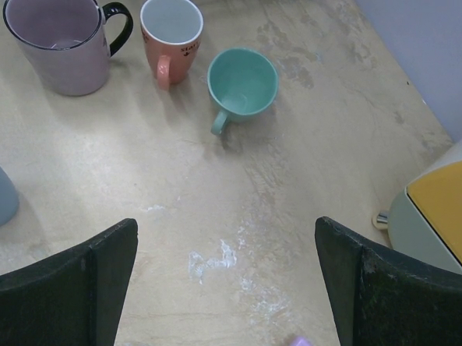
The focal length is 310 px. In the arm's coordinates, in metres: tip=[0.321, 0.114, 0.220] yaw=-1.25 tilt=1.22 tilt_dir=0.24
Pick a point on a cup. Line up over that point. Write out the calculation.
Cup: at (171, 22)
Going straight down, the gripper lands at: (188, 261)
Gap right in the picture ~ -0.036 m
Gap up in the picture ~ 0.267 m
Picture right, in the arm's axes = (cos(yaw), sin(yaw)) = (cos(-1.25), sin(-1.25)) = (0.315, -0.949)
Picture up, in the arm's axes = (-sin(yaw), cos(yaw)) = (0.949, 0.315)
Move = gap right * picture right + gap up * picture up = -0.036 * (0.315, -0.949) + 0.267 * (0.949, 0.315) = (0.242, 0.118) m
New position = tip + move = (0.321, 0.114) + (0.242, 0.118) = (0.563, 0.232) m
Distance to move = sqrt(0.242**2 + 0.118**2) = 0.269 m
Already lined up (within 0.02 m)? 0.269 >= 0.02, so no
